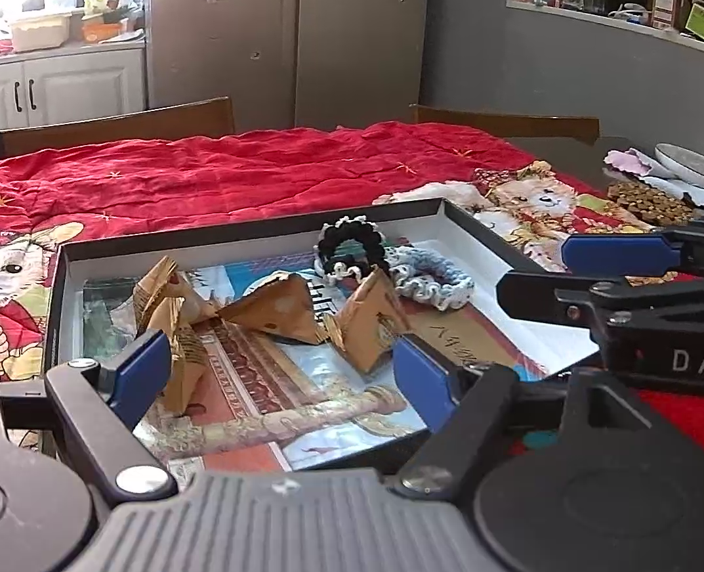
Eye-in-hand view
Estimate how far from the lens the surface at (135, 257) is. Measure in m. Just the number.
0.32
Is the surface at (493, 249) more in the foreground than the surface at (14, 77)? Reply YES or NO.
YES
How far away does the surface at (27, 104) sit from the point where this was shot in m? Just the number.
1.37
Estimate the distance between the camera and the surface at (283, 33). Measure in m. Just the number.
1.32
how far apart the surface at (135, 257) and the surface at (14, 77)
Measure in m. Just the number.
1.57
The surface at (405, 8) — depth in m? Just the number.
1.43
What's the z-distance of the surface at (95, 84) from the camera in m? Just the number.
1.45
